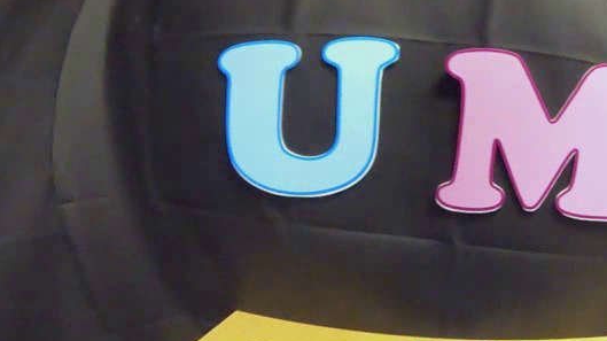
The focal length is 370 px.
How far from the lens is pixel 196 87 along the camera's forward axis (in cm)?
73.5

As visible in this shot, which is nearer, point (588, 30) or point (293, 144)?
point (588, 30)

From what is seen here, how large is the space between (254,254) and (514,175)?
0.526 m

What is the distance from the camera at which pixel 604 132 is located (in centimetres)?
41.4

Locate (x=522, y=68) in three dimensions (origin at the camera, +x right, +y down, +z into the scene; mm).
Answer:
(314, -187, 464)

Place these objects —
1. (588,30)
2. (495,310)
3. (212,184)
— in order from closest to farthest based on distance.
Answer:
(588,30)
(495,310)
(212,184)

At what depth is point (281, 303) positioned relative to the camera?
742mm

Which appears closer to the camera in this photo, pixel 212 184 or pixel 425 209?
pixel 425 209

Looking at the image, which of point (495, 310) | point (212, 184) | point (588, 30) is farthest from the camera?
point (212, 184)

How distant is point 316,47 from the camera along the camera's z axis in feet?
1.997

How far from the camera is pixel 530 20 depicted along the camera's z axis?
448 mm

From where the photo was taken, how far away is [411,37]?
537 millimetres

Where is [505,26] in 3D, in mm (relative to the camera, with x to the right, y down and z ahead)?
(285, -265, 469)

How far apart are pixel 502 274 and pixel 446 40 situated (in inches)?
18.17

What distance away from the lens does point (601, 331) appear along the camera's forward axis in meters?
0.462

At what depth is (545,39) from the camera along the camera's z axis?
1.453 feet

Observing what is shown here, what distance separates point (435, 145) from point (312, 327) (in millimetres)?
484

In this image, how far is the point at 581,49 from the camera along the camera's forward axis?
0.417 metres

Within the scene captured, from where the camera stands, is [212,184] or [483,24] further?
[212,184]

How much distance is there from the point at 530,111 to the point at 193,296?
865mm

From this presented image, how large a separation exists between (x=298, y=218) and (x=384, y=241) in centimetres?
16.6

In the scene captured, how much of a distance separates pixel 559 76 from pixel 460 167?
23.0cm

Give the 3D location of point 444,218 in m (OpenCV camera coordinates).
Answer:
(0.228, 0.090, 0.561)
